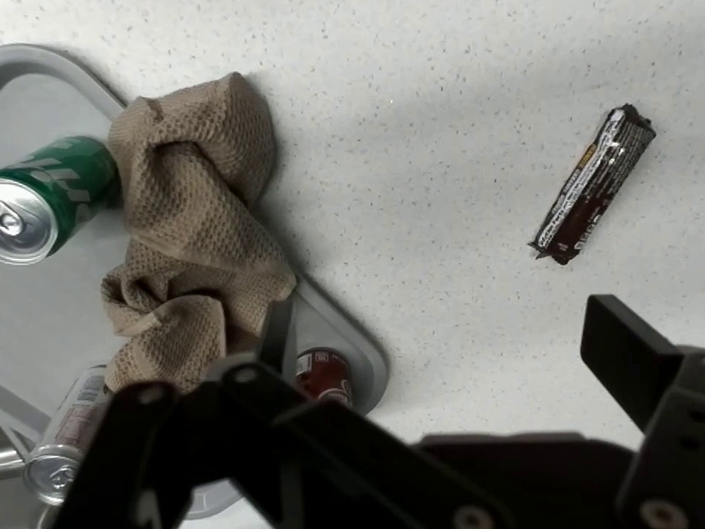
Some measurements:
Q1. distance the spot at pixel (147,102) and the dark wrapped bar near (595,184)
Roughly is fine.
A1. ~32 centimetres

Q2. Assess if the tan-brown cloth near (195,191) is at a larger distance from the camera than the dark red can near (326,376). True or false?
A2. false

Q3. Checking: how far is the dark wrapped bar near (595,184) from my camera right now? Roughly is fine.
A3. Approximately 40 centimetres.

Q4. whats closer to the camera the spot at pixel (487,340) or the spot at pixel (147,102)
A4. The spot at pixel (147,102).

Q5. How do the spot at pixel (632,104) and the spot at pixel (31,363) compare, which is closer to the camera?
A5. Going with the spot at pixel (632,104).

